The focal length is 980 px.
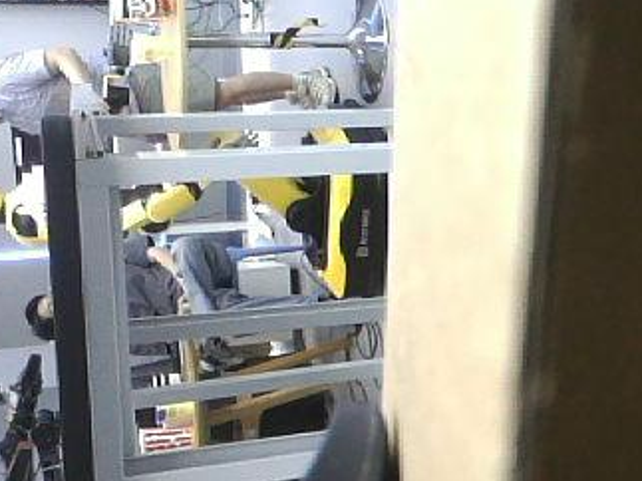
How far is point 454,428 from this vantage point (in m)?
0.094

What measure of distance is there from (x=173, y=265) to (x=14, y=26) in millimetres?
1756

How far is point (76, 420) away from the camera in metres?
1.835

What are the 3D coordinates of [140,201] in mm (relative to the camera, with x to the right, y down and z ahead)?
(-606, -132, 3362)

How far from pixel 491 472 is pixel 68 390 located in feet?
5.935

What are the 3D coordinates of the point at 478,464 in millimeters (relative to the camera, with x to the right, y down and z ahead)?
(14, 20, 88)

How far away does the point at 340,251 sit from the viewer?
133.37 inches

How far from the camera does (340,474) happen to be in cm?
9.7

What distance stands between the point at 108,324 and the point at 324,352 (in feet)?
6.068

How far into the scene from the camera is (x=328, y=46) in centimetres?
381.8

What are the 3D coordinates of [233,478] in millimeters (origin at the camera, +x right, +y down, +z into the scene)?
(-173, 477, 2007)

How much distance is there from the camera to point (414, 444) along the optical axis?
0.101m

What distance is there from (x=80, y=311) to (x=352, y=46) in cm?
222.1

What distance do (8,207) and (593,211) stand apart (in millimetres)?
3588

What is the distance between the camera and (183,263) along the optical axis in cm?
473.5

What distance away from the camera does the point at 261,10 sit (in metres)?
5.023

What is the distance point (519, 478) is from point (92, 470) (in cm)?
188.2

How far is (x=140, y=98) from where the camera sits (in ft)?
11.028
